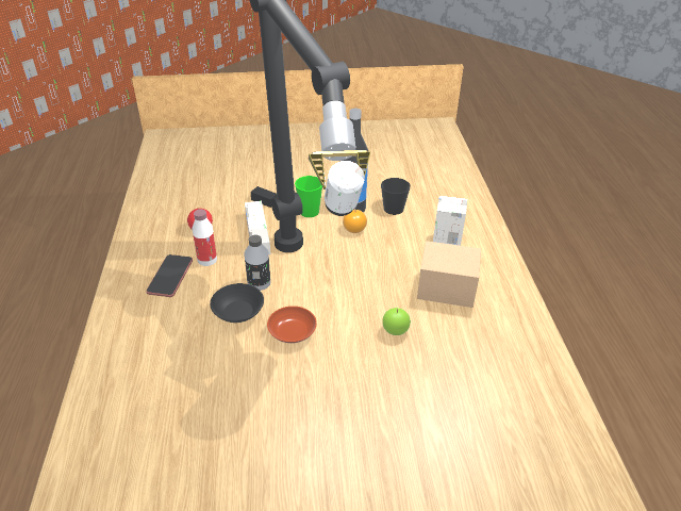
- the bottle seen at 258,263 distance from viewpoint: 1.47 m
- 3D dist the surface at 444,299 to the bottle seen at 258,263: 0.45 m
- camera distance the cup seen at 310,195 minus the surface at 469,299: 0.22 m
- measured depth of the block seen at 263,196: 1.78 m
